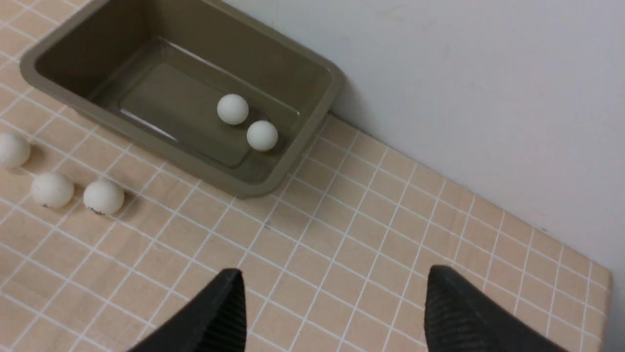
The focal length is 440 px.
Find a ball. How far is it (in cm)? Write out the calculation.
Position in the image: (52, 186)
Opposite edges: (49, 207), (55, 172)
Size in the image = sqrt((55 - 49)^2 + (207 - 172)^2) = 36 px
Physical size ≈ 3.7 cm
Distance from the camera = focal length * physical size / size in the image = 440 * 3.7 / 36 = 45.2 cm
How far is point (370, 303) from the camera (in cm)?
52.6
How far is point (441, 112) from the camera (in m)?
0.56
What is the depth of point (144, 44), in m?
0.63
